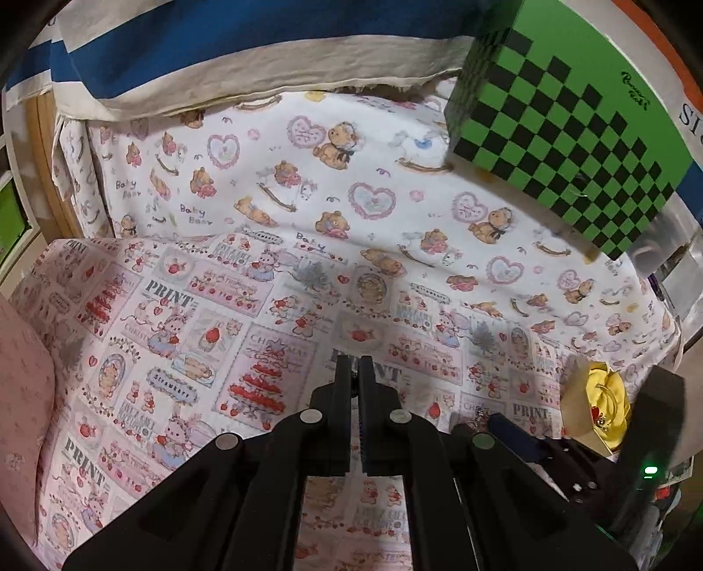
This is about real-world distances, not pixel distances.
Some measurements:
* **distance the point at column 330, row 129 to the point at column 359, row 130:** 21 mm
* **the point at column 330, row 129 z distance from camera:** 164 mm
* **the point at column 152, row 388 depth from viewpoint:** 145 mm
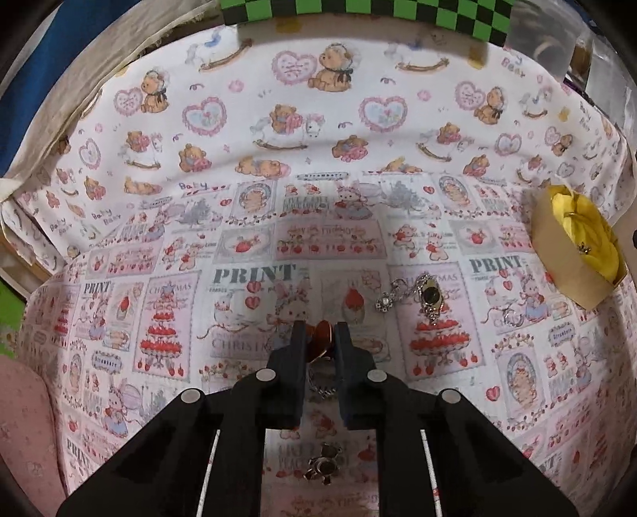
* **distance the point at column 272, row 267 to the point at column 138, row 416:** 141 mm
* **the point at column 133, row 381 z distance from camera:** 118 mm
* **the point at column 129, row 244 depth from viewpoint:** 183 mm
